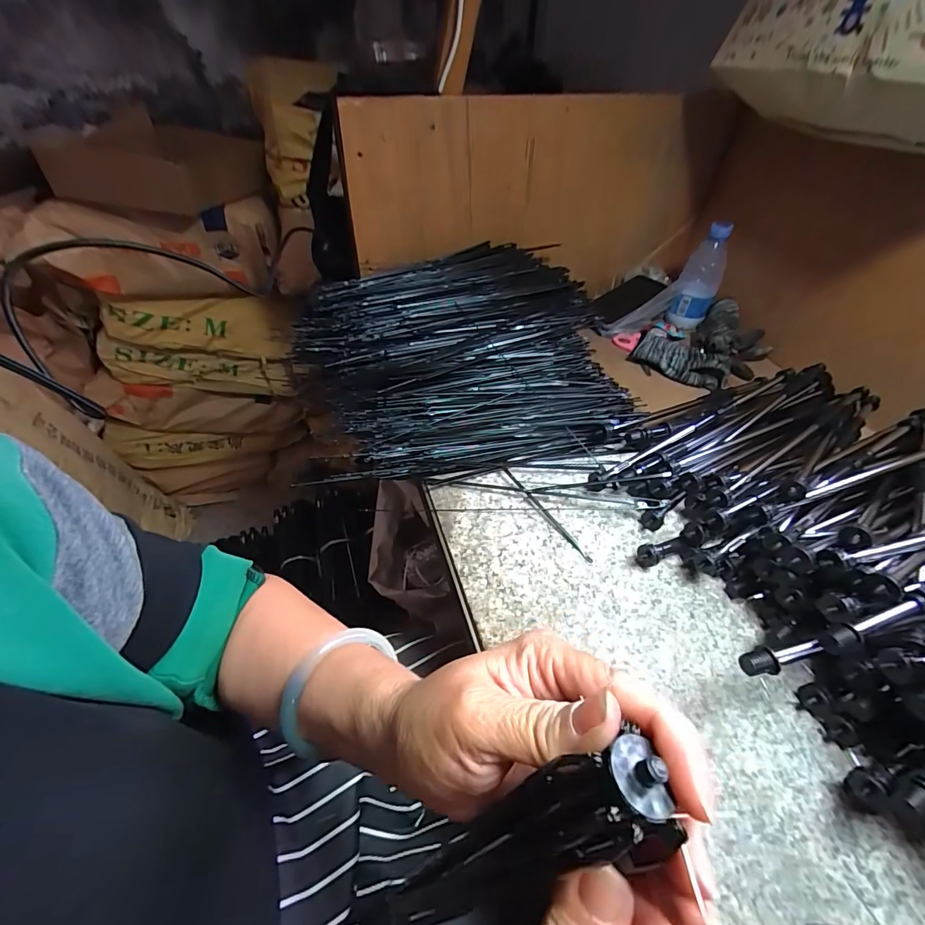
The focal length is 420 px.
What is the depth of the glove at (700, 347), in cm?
63.9
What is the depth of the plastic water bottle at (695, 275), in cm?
66.6
